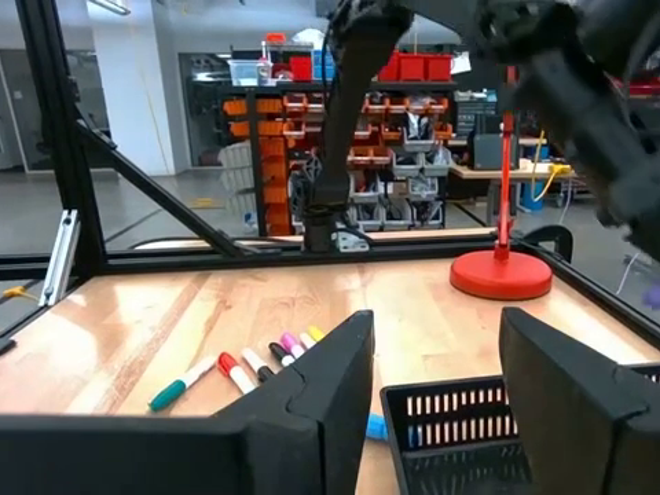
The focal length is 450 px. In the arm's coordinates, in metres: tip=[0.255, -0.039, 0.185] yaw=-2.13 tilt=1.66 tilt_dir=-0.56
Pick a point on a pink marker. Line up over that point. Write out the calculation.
Pink marker: pixel (288, 341)
Spot straight below the gripper: below the picture
Error right in the picture ≈ -0.125 m
Error up in the picture ≈ 0.337 m
Picture right, in the arm's axes = (cos(yaw), sin(yaw)) = (cos(-2.13), sin(-2.13)) = (-0.531, -0.848)
Picture up, in the arm's axes = (-sin(yaw), cos(yaw)) = (0.848, -0.531)
Move = error right * picture right + error up * picture up = -0.125 * (-0.531, -0.848) + 0.337 * (0.848, -0.531) = (0.352, -0.073) m
Target = tip + move = (0.255, -0.039) + (0.352, -0.073) = (0.607, -0.112) m
Distance to move = sqrt(0.352^2 + (-0.073)^2) = 0.359 m
Lined up to begin with (within 0.02 m)? 0.359 >= 0.02, so no
